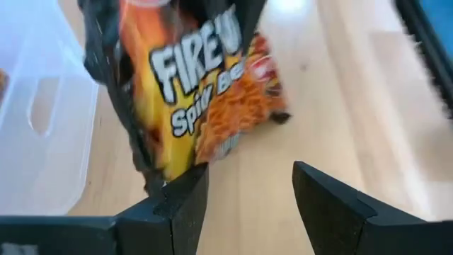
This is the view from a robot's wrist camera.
### how far to the packet @ <192, 93> from the fingertips
Measure in cm.
4.5

